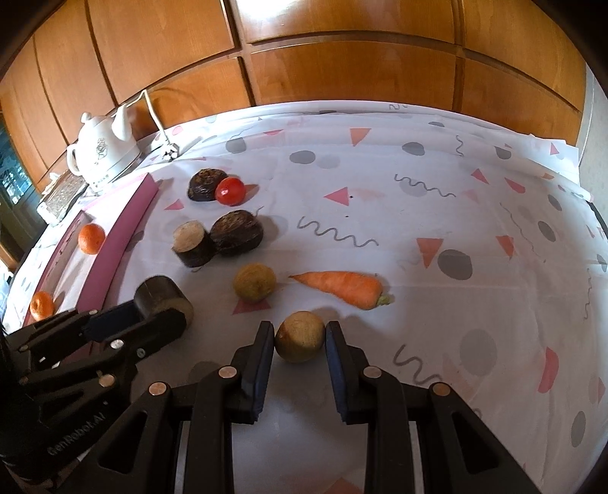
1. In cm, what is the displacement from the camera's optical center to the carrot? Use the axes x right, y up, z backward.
(3.4, -1.4, -12.7)
